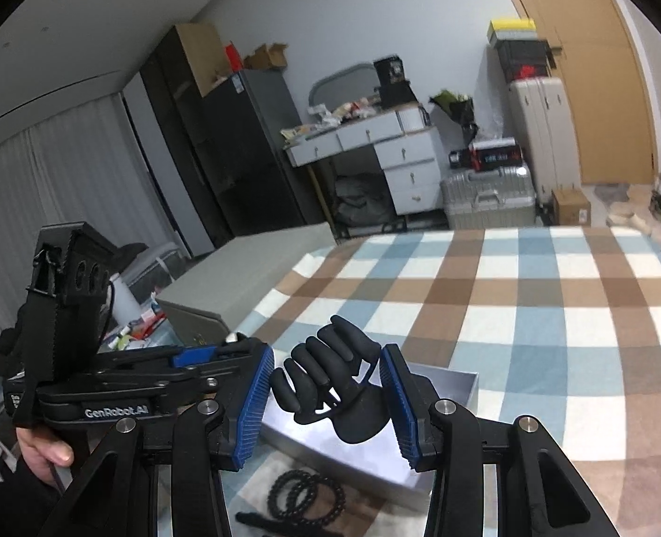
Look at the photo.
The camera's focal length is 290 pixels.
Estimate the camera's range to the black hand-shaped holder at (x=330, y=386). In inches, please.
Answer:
approx. 3.9 in
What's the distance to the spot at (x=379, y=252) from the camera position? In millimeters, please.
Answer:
approx. 565 mm
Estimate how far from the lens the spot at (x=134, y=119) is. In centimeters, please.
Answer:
approx. 236.5 cm
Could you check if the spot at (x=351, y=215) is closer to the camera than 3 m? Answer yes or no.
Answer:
yes
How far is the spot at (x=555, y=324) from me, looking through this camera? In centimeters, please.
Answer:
approx. 24.3 cm
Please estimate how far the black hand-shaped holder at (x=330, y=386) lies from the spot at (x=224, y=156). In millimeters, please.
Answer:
approx. 2393 mm
